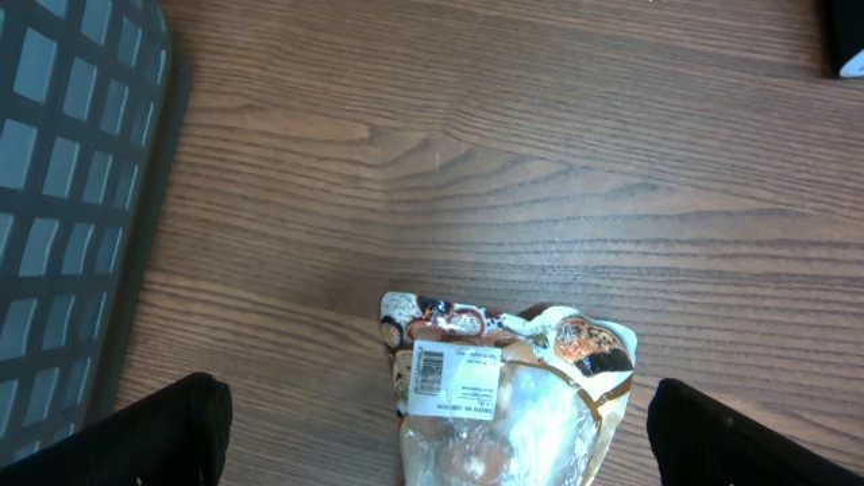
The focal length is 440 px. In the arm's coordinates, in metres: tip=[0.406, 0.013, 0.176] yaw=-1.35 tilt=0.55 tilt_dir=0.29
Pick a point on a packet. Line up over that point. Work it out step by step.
Packet: at (510, 384)
Going straight down, the gripper lands at: (444, 329)
Error right in the image ≈ 0.038 m
Error up in the image ≈ -0.029 m
Image right, in the arm's axes = (cos(yaw), sin(yaw)) = (cos(-1.35), sin(-1.35)) = (0.219, -0.976)
Image up, in the arm's axes = (-sin(yaw), cos(yaw)) = (0.976, 0.219)
Move = error right × image right + error up × image up = 0.038 × (0.219, -0.976) + (-0.029) × (0.976, 0.219) = (-0.020, -0.043) m
Goal = tip + move = (0.406, 0.013) + (-0.020, -0.043) = (0.386, -0.030) m
Distance to move = √((-0.020)² + (-0.043)²) = 0.047 m
Lined up already (within 0.02 m)? 0.047 ≥ 0.02, so no
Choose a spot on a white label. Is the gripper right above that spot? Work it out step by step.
White label: at (454, 370)
Going straight down, the gripper lands at: (444, 329)
Error right in the image ≈ 0.005 m
Error up in the image ≈ -0.022 m
Image right, in the arm's axes = (cos(yaw), sin(yaw)) = (cos(-1.35), sin(-1.35)) = (0.219, -0.976)
Image up, in the arm's axes = (-sin(yaw), cos(yaw)) = (0.976, 0.219)
Move = error right × image right + error up × image up = 0.005 × (0.219, -0.976) + (-0.022) × (0.976, 0.219) = (-0.020, -0.010) m
Goal = tip + move = (0.406, 0.013) + (-0.020, -0.010) = (0.386, 0.003) m
Distance to move = √((-0.020)² + (-0.010)²) = 0.022 m
Lined up (within 0.02 m)? 0.022 ≥ 0.02, so no
